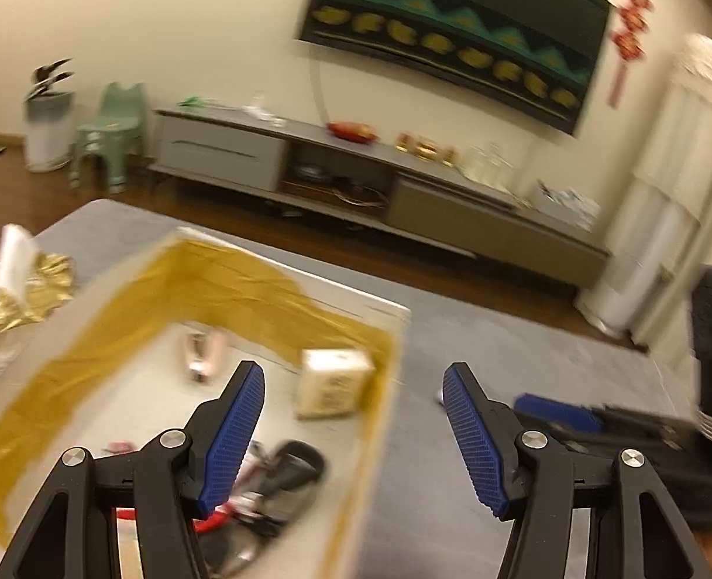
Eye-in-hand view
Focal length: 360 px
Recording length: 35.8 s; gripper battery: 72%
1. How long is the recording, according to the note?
The recording is 35.8 s long.
2. what's the real distance the point at (473,126) to the point near (201,355)
Roughly is fine. Reply in plain English.
Just about 1.7 m.
3. Which has the lower depth value, the point at (279,492) or the point at (653,206)? Reply in plain English.
The closer one is the point at (279,492).
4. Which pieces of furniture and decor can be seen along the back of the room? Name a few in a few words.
Green chair, potted plant, low cabinet, wall-mounted screen, red hanging ornament
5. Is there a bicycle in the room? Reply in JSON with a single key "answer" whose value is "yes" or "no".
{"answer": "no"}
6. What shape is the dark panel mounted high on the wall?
The dark panel is rectangular.
7. Depth of the cream carton near (332,383) from the viewer? Roughly is fine. Reply in plain English.
Depth: 0.3 m.
8. Which is farther from the spot the photo was taken from, the point near (201,355) or the point at (660,250)? Reply in plain English.
That would be the point at (660,250).
